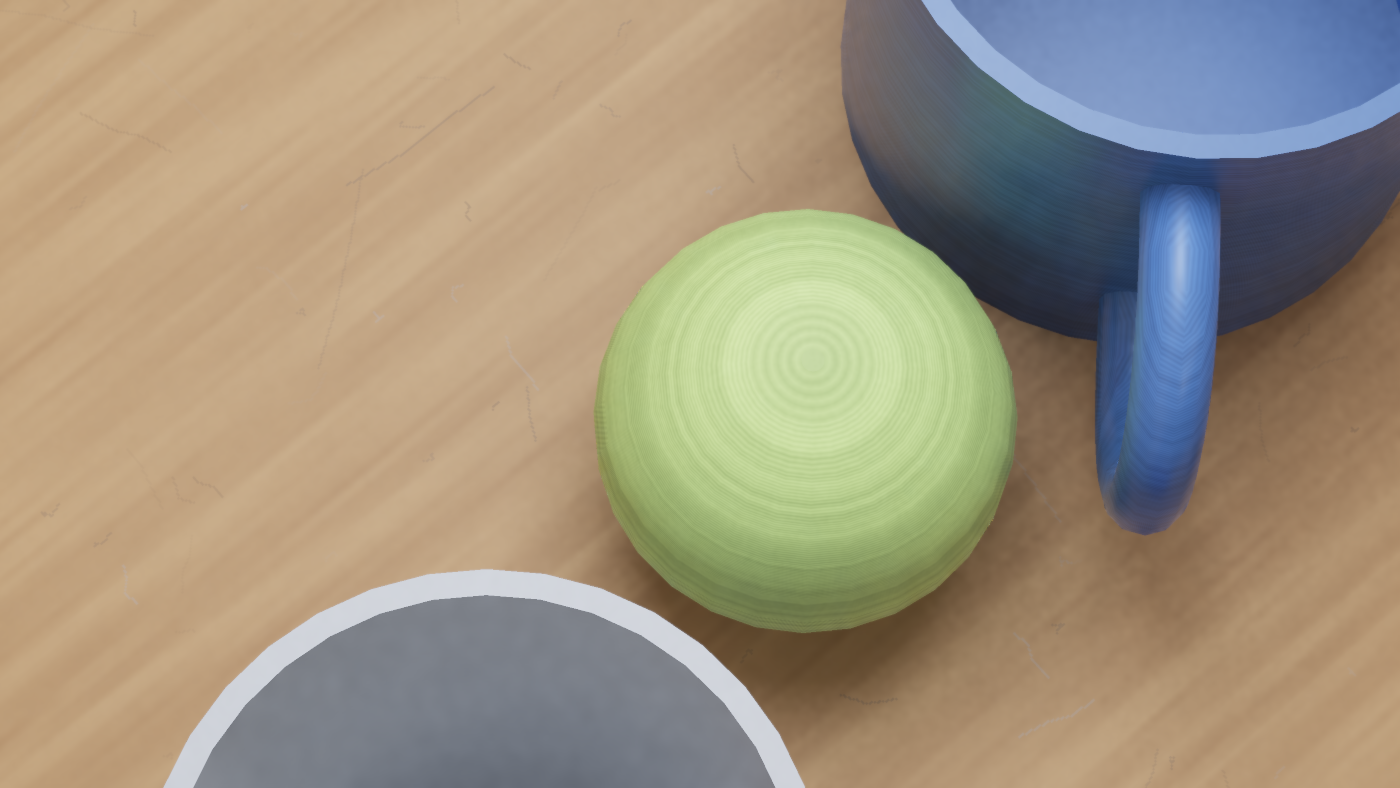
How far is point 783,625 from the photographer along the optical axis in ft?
1.507

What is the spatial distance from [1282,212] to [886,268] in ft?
0.163

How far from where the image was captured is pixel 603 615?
0.408 metres

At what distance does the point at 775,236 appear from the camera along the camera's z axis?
453 mm

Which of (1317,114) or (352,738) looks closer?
(352,738)

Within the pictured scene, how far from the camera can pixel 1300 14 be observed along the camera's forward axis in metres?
0.508

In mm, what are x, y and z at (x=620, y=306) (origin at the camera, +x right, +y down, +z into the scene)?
(-11, -12, 500)

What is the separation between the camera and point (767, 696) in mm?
484

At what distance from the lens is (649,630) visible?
0.407m

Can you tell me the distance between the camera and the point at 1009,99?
16.97 inches

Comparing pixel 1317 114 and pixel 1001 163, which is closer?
pixel 1001 163

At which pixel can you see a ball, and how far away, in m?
(805,421), 0.439 m

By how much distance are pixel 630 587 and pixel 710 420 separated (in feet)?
0.173

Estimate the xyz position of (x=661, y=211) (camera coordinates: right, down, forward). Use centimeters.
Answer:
(-0.5, -2.5, 50.4)

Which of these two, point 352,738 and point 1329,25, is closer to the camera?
point 352,738

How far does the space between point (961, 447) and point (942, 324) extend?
16 millimetres

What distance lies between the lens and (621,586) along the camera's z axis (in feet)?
1.603

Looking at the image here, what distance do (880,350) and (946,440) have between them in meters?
0.014
